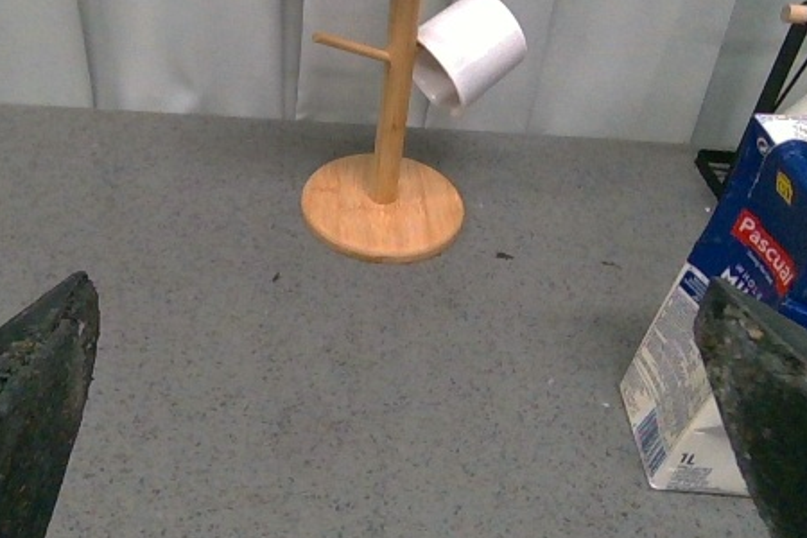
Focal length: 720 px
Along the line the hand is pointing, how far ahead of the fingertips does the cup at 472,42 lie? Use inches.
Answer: Estimated 15.6 in.
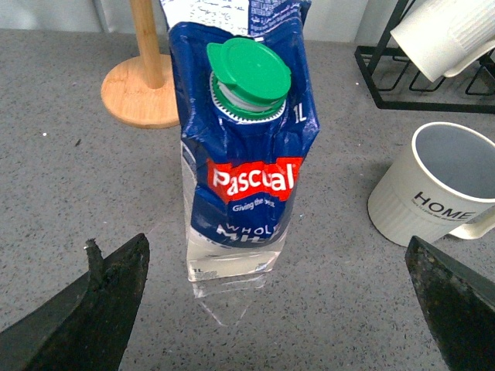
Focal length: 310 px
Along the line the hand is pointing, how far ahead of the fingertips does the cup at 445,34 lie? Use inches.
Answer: Estimated 11.7 in.
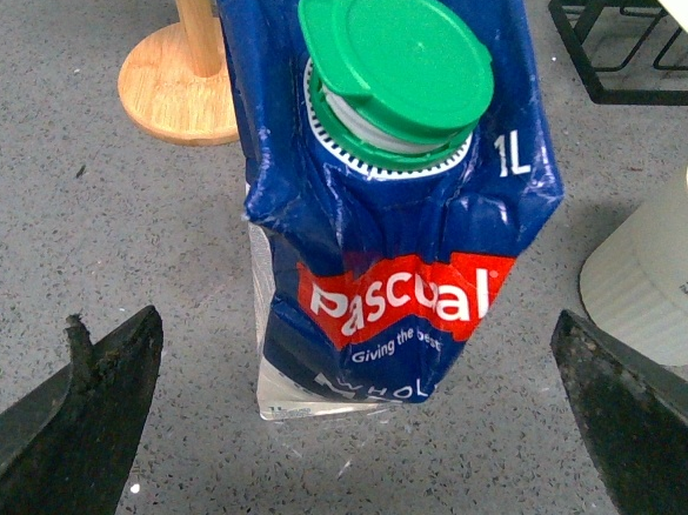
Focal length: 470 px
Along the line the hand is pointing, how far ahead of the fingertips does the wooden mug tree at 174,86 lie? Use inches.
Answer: Estimated 10.7 in.
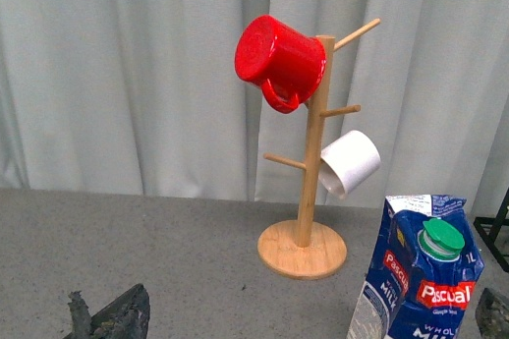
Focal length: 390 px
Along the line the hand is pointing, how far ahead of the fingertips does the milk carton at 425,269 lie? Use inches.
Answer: Estimated 5.6 in.
